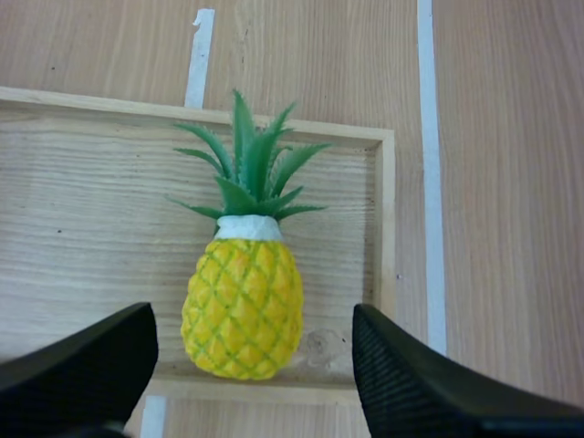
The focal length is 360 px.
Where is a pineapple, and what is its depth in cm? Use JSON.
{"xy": [244, 306], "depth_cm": 14.7}
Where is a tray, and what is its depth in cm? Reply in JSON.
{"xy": [83, 220], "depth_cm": 20.4}
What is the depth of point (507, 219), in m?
0.237
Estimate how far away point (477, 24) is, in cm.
26.9
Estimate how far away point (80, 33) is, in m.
0.238
